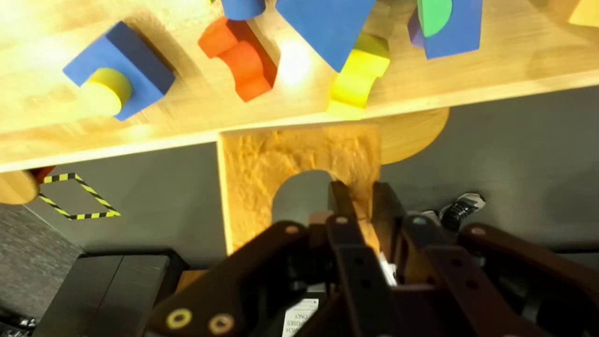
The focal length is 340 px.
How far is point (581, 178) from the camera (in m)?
1.658
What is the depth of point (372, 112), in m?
0.397
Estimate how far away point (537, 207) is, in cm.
183.5
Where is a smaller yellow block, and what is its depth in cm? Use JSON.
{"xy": [106, 90], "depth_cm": 33.7}
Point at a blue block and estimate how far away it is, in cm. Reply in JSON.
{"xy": [117, 52], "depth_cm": 32.9}
